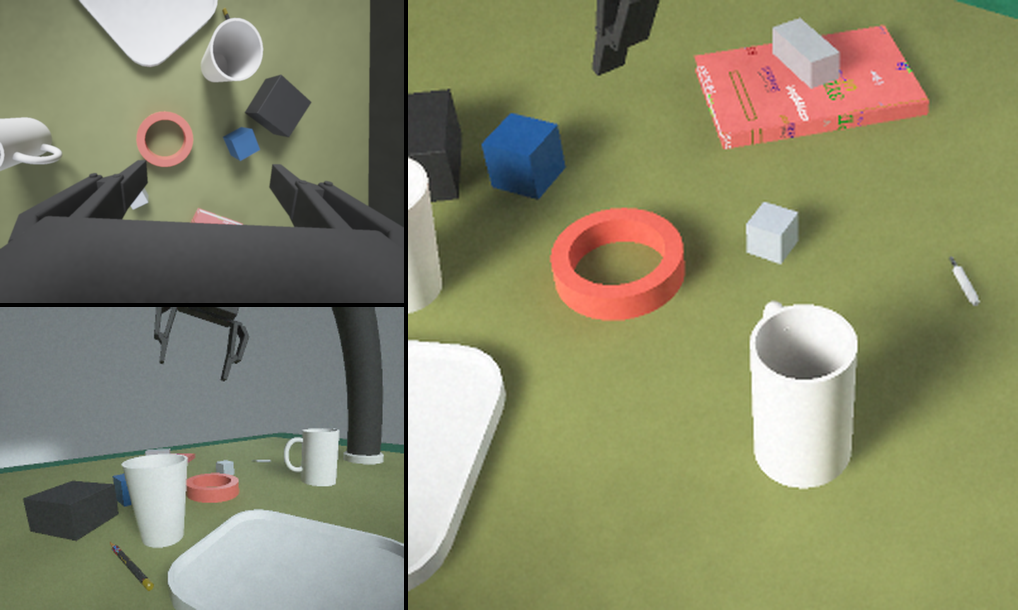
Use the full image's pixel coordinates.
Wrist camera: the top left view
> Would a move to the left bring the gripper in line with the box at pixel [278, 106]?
No
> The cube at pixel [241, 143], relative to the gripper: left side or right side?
Right
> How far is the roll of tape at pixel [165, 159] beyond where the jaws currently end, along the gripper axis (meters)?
0.185 m
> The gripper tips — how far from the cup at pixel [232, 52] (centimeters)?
26.6 cm
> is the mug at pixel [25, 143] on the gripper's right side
No
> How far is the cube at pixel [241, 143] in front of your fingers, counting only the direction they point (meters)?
0.205 m
